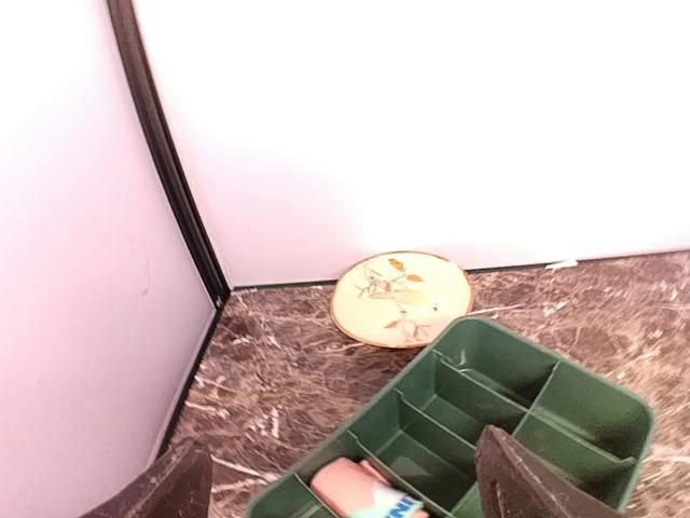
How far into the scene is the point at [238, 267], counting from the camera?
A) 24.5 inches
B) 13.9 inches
A)

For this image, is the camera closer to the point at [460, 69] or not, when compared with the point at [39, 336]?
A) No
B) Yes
A)

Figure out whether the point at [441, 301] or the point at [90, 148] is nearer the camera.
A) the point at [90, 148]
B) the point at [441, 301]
A)

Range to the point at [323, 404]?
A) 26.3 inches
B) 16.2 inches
B)

